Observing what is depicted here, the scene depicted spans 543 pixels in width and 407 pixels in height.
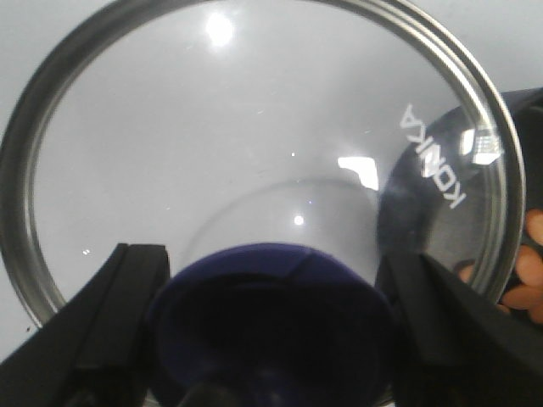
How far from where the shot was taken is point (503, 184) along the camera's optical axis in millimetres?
150

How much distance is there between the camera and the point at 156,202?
0.264 metres

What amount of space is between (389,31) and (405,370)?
108 millimetres

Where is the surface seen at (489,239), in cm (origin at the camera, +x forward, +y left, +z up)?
(15.2, -7.9, -2.0)

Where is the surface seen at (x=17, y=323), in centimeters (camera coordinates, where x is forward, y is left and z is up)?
(27.9, 16.9, -9.2)

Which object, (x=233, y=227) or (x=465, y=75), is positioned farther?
(x=233, y=227)

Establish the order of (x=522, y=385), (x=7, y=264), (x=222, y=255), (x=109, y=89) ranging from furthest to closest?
(x=109, y=89) → (x=7, y=264) → (x=222, y=255) → (x=522, y=385)

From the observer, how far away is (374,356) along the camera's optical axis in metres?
0.090

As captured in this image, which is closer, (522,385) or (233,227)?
(522,385)

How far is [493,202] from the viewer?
0.152 metres

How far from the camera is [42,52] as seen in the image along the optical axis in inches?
10.10

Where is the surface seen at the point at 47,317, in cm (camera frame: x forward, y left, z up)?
(14.6, 7.8, -4.6)

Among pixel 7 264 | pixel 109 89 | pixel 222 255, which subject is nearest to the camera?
pixel 222 255

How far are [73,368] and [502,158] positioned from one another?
0.471 ft

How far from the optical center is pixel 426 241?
205mm

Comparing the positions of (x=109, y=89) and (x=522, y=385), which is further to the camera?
(x=109, y=89)

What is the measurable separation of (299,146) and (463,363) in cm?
20.1

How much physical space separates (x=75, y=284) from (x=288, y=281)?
225 millimetres

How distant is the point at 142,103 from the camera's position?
0.253 m

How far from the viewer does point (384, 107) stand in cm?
26.3

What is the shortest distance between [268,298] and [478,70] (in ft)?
0.363

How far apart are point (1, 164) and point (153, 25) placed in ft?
0.455

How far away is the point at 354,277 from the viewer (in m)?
0.088
